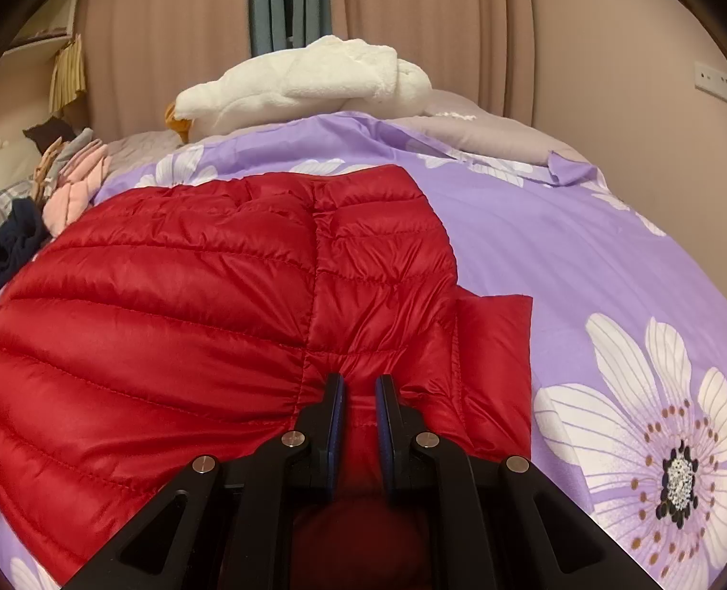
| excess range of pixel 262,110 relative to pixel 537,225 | 24 cm |
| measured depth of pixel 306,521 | 7 cm |
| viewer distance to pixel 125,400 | 9 cm |
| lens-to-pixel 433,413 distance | 10 cm |
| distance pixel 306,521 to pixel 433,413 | 6 cm |
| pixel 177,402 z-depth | 10 cm |
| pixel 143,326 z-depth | 11 cm |
